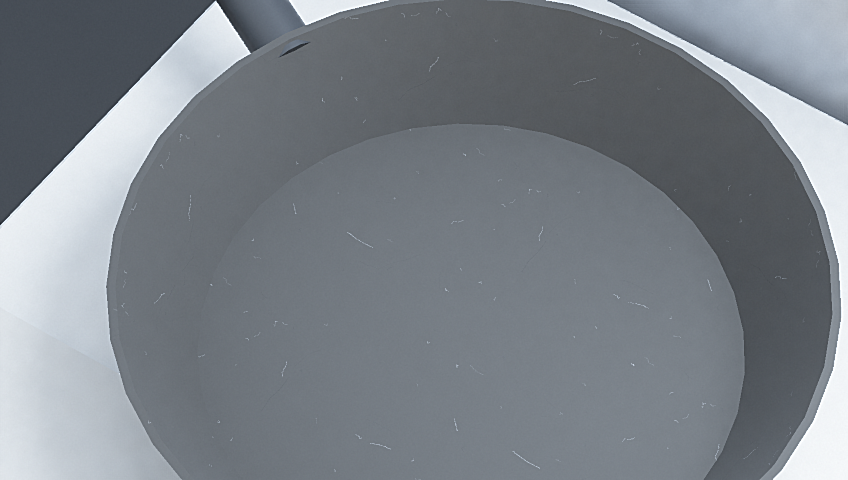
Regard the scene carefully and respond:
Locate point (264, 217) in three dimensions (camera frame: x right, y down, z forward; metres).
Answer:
(-0.056, -0.008, 0.912)

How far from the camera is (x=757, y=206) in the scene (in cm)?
88.8

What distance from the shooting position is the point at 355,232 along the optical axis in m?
0.91

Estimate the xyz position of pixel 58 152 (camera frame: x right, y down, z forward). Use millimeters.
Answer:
(-263, -63, 1871)

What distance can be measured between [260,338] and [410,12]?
12.9 cm

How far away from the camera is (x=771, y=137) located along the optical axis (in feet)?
2.89

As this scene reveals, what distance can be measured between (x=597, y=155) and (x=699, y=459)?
5.04 inches

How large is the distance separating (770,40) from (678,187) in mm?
72

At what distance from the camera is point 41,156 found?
1.87 metres

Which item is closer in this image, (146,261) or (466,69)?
(146,261)

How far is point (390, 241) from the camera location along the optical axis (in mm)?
906

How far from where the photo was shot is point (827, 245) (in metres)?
0.86

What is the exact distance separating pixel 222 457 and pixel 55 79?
109.4 centimetres

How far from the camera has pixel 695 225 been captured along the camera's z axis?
91.1cm

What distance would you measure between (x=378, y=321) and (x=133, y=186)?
3.76 inches

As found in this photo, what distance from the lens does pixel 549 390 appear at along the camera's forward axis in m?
0.87

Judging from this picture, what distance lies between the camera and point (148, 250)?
2.849 feet

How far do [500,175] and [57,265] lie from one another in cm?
15.9

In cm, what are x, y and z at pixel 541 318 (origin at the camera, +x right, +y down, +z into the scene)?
(4.0, 2.7, 88.8)
